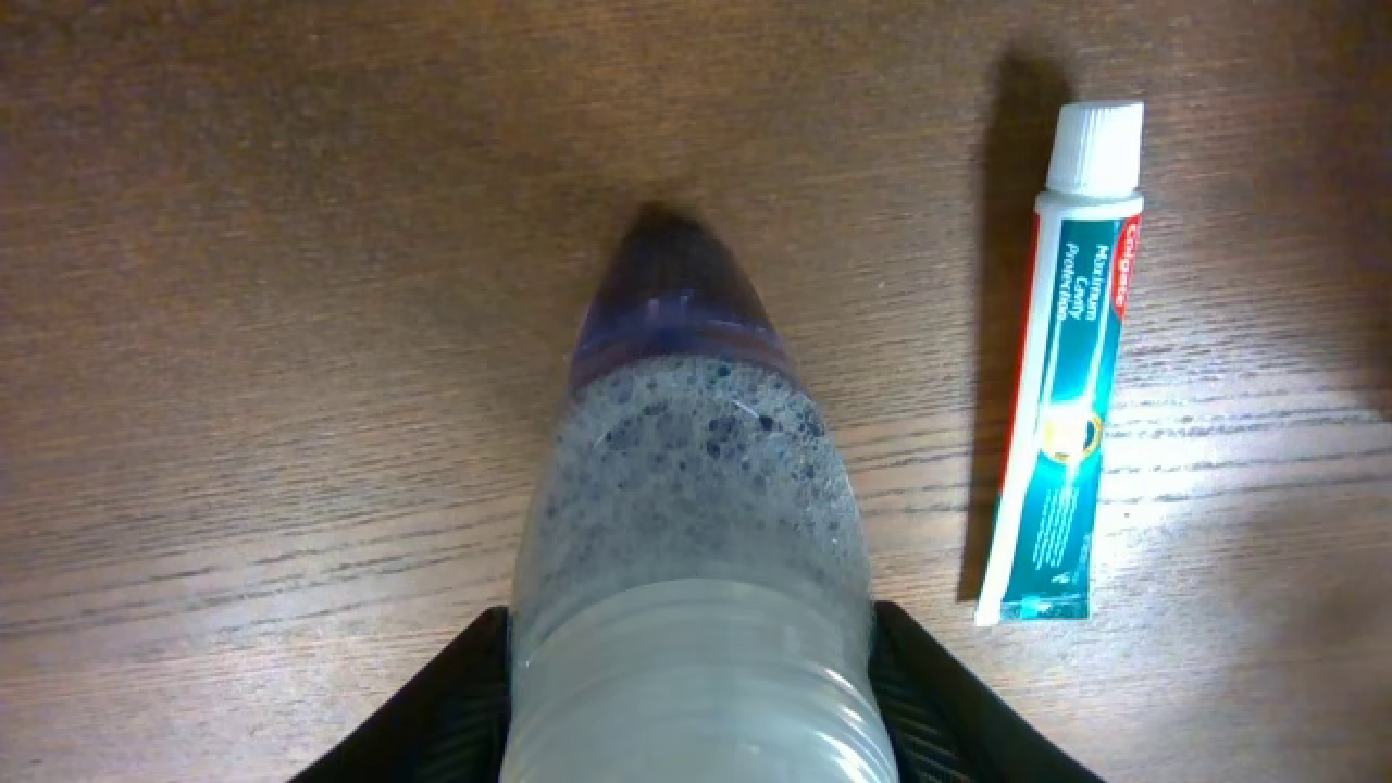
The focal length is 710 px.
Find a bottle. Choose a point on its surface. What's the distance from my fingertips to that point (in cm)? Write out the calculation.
Where the fingertips would meet: at (691, 643), depth ~ 9.5 cm
Bottle: at (692, 610), depth ~ 7.3 cm
Forward = object depth - fingertip depth = 7.3 - 9.5 = -2.2 cm
Right of the fingertips ~ 0.0 cm
Down from the fingertips ~ -1.1 cm
Distance = sqrt(forward**2 + right**2 + down**2) = sqrt((-2.2)**2 + 0.0**2 + (-1.1)**2) = 2.5 cm
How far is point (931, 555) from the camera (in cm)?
21.0
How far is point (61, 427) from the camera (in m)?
0.18
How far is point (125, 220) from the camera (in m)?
0.17
